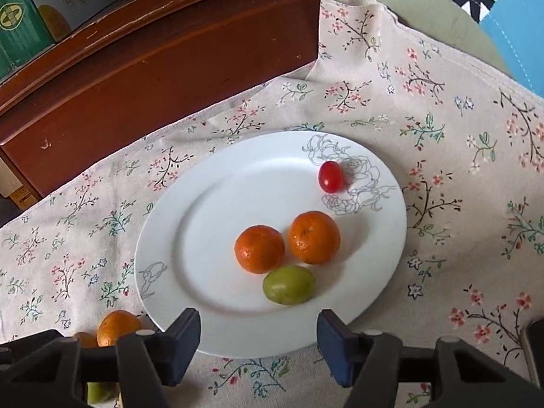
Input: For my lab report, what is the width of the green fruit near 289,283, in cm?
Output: From the image, the width of the green fruit near 289,283 is estimated at 3.2 centimeters.
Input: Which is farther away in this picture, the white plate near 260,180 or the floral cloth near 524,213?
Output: Measured from the camera, the farther of the white plate near 260,180 and the floral cloth near 524,213 is the white plate.
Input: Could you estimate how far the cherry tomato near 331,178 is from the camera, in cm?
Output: The cherry tomato near 331,178 is at a depth of 25.6 centimeters.
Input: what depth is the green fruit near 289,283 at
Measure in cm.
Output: The camera sees the green fruit near 289,283 at a depth of 20.5 centimeters.
